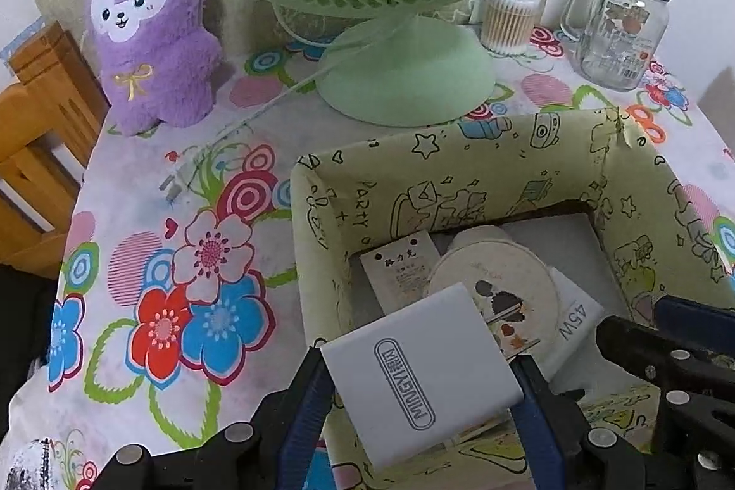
The purple plush toy at x=154, y=46 or the white charger block at x=421, y=375, which one's closer? That's the white charger block.
What's the spatial distance between the purple plush toy at x=154, y=46 and the white charger block at x=421, y=375? (in meters) Looks like 0.342 m.
how wide would u say the white charger block at x=421, y=375 is
(in meters) About 0.044 m.
